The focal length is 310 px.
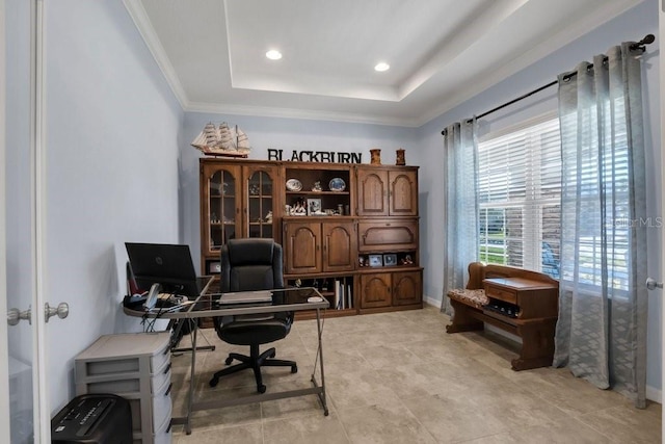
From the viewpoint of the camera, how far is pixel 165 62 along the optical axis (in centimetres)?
292

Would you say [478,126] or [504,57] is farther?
[478,126]

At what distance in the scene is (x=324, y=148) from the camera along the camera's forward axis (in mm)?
4484

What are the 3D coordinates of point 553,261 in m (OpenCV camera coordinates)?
(2.01, 0.36, 2.86)

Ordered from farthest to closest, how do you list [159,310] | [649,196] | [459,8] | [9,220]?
1. [459,8]
2. [649,196]
3. [159,310]
4. [9,220]

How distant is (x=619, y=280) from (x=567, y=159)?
0.97 metres

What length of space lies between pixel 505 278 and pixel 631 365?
1136 mm

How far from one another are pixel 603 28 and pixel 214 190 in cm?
390

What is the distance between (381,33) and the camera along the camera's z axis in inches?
115

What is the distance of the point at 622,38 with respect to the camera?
2.24 meters

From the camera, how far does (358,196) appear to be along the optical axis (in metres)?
4.19

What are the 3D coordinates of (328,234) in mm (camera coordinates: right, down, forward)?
(-47, 162, 4070)

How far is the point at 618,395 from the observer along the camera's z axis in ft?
7.11

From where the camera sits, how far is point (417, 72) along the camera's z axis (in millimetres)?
3674

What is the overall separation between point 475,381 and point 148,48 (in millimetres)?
3695

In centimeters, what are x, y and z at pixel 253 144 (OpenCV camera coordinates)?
(-107, -105, 424)

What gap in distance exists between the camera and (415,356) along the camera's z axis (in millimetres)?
2836

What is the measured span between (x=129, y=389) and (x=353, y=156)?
12.2ft

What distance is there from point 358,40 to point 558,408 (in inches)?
132

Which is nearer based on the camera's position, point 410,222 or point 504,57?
point 504,57

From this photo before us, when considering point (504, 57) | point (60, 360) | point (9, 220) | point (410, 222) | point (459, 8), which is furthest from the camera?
point (410, 222)

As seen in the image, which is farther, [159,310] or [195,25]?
[195,25]

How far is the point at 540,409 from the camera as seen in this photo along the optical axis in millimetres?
2031
